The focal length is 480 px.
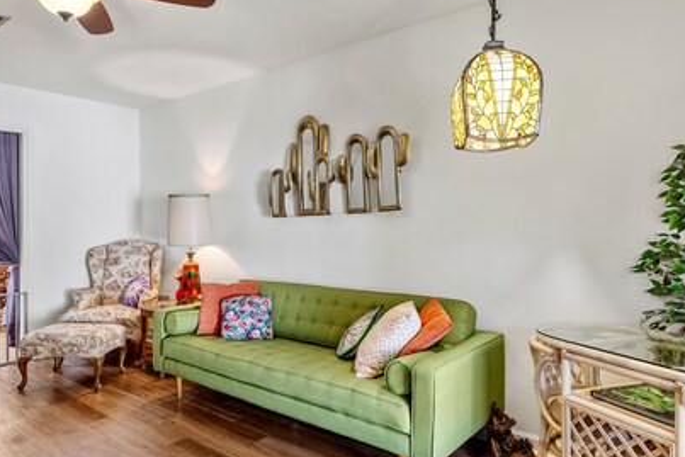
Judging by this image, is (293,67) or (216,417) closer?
(216,417)

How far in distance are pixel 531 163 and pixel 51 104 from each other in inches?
174

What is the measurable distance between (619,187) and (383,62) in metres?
1.70

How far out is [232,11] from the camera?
2951mm

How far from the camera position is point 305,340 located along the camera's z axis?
3460 millimetres

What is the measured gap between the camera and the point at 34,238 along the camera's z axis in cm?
445

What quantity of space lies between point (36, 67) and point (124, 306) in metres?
2.26

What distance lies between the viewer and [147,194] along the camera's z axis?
5.28 m

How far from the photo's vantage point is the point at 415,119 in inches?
128

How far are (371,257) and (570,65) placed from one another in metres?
1.69

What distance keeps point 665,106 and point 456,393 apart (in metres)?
1.74

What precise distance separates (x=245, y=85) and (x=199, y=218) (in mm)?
1266

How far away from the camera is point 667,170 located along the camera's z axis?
2.35m

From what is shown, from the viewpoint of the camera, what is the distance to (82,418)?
10.2 ft

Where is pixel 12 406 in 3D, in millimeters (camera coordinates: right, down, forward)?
(-2336, 1261, 3244)

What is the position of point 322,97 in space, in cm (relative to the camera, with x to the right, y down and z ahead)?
(-17, -102, 375)

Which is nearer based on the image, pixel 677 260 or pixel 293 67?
pixel 677 260

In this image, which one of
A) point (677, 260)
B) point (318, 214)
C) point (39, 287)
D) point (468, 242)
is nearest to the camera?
point (677, 260)

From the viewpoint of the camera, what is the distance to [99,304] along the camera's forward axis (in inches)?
180

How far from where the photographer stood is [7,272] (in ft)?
17.0

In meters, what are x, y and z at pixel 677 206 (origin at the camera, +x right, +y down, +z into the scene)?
(1.54, -0.10, 2.36)

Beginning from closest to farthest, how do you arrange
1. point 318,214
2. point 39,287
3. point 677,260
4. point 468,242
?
point 677,260 < point 468,242 < point 318,214 < point 39,287
